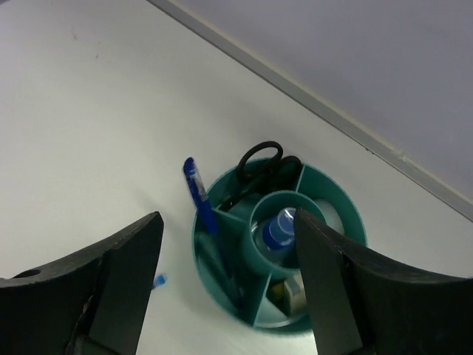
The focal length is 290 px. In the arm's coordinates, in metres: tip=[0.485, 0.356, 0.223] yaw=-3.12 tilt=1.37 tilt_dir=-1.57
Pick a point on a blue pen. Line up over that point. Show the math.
Blue pen: pixel (194, 181)
Spot straight below the gripper: (218, 265)
Gap right in the image ≈ -0.022 m
Gap up in the image ≈ 0.053 m
Image right, in the arm's axes = (cos(yaw), sin(yaw)) = (cos(-3.12), sin(-3.12)) = (-1.000, -0.022)
Image up, in the arm's axes = (-sin(yaw), cos(yaw)) = (0.022, -1.000)
Move = gap right * image right + gap up * image up = -0.022 * (-1.000, -0.022) + 0.053 * (0.022, -1.000) = (0.023, -0.053) m
Target = tip + move = (0.485, 0.356) + (0.023, -0.053) = (0.508, 0.303) m
Distance to move = sqrt(0.023^2 + (-0.053)^2) = 0.058 m
Lined up before the move (within 0.02 m)? 0.058 >= 0.02, so no
